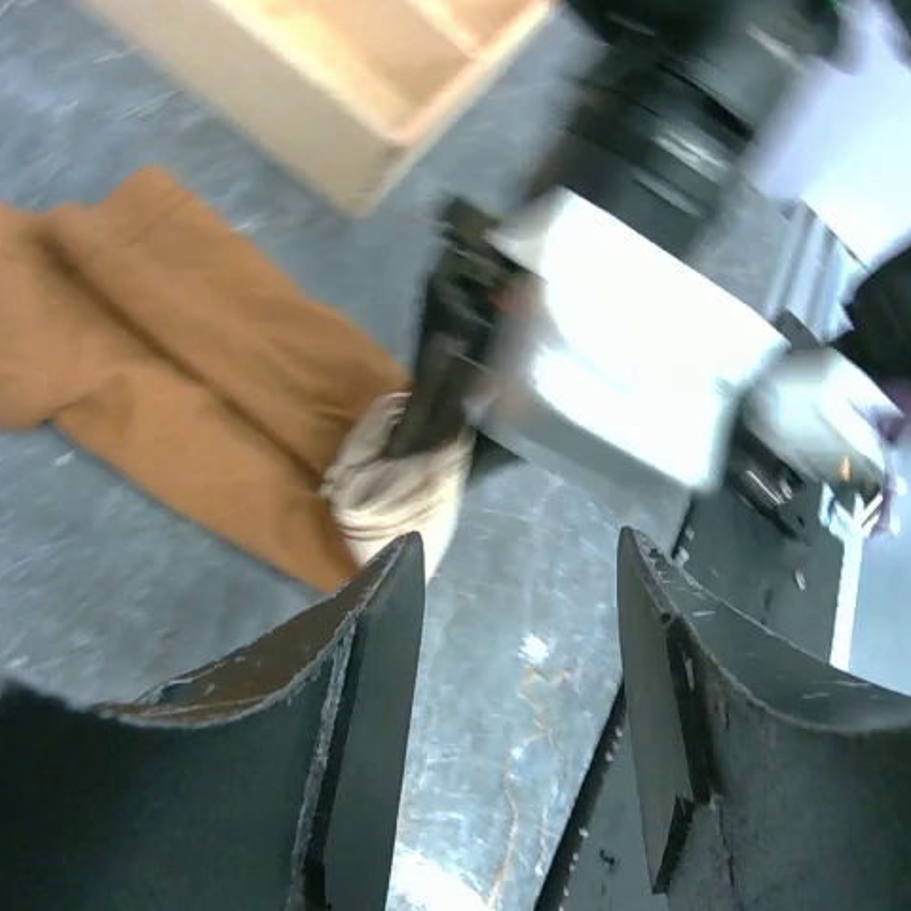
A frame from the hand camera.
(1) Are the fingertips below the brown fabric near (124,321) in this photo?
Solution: Yes.
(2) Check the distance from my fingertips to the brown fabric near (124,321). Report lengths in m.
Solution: Something like 0.185 m.
